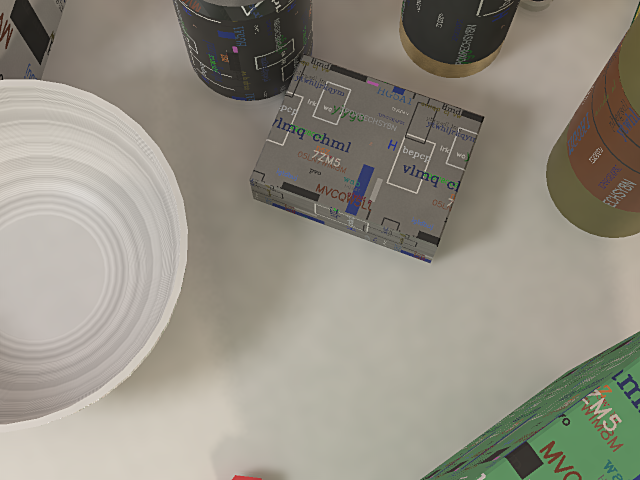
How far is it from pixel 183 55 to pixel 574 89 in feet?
0.636

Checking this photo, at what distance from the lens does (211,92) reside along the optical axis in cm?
46.5

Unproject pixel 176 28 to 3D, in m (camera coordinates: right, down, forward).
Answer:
(-0.072, -0.106, 0.475)

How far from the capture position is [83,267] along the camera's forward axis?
43.7 cm

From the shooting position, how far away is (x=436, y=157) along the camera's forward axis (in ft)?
1.394

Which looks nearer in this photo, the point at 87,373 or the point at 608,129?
the point at 608,129

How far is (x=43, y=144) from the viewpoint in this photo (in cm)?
43.5

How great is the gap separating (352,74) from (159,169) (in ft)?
0.330

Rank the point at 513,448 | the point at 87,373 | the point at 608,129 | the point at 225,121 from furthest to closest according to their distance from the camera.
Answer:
the point at 225,121, the point at 87,373, the point at 608,129, the point at 513,448

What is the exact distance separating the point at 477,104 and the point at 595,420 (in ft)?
0.878

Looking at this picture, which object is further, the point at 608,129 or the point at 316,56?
the point at 316,56

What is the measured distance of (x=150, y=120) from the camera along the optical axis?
0.461 m

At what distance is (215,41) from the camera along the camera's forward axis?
1.322 ft

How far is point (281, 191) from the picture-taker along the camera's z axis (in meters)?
0.422

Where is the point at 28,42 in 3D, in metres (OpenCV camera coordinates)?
(-0.136, -0.092, 0.442)

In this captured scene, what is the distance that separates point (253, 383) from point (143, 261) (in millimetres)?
74

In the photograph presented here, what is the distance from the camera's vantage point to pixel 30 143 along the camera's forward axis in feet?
1.427

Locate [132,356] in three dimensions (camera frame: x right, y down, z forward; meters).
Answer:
(-0.079, 0.049, 0.398)

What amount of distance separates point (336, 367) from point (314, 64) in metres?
0.139

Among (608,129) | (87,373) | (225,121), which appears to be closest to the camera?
(608,129)

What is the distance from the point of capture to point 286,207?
44.2 centimetres

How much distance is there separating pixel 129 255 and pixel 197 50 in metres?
0.098
